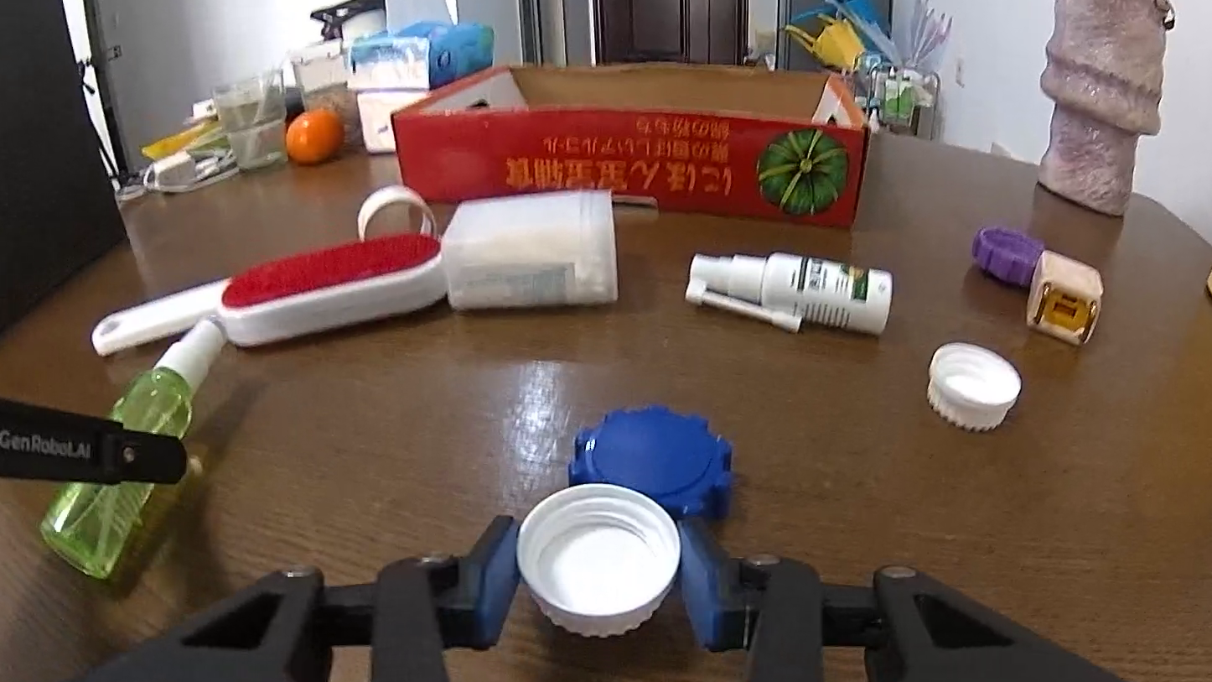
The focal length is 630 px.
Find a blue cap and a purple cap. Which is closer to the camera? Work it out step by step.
Blue cap: at (664, 454), depth ≈ 19.5 cm
Purple cap: at (1004, 253), depth ≈ 31.0 cm
Depths: 19.5 < 31.0
Closer to the camera: blue cap
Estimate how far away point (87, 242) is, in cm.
43.2
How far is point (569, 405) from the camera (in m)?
0.243
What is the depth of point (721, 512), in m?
0.192
